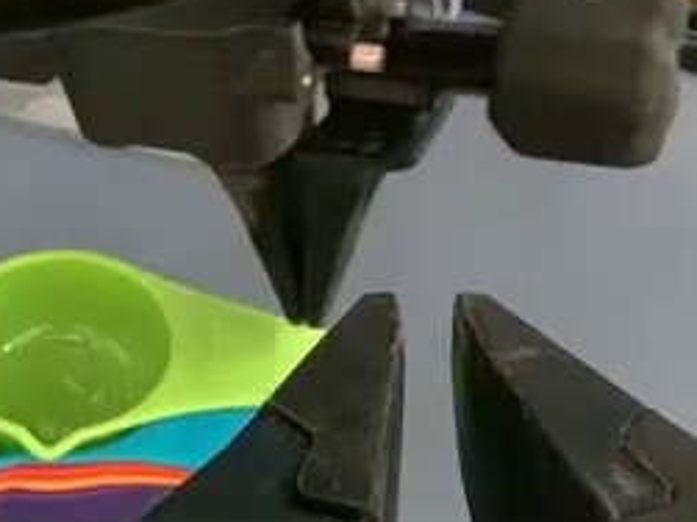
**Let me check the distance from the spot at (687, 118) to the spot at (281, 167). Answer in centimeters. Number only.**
38.2

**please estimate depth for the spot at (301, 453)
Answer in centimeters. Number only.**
6.9

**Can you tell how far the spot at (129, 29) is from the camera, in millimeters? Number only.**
160

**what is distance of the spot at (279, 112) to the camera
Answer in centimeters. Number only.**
16.8

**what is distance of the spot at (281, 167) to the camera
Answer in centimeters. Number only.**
24.6

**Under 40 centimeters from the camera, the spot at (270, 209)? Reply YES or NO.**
YES

